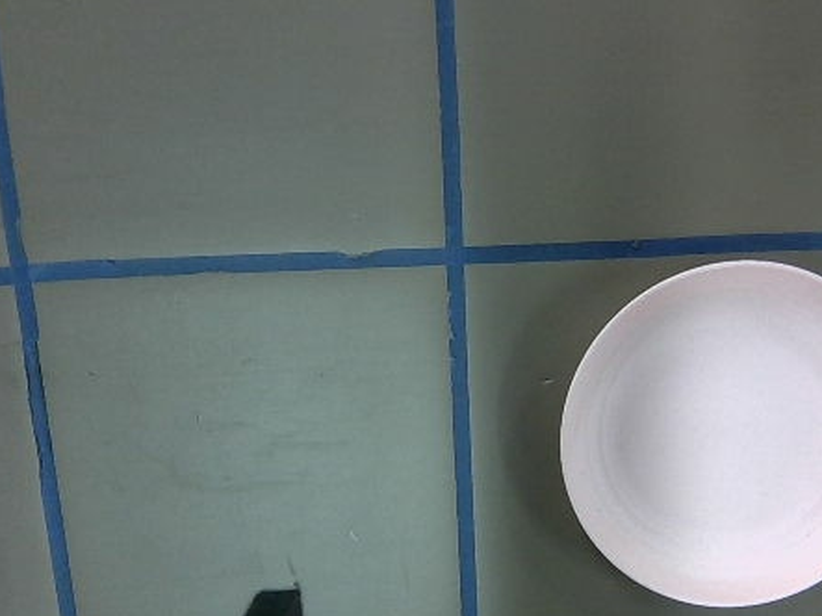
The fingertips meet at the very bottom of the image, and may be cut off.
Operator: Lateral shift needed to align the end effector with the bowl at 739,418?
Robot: Right by 11.8 centimeters.
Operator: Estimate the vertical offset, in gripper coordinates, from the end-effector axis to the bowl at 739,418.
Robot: Down by 4.4 centimeters.
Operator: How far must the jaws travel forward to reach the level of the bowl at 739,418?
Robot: 34.3 centimeters.
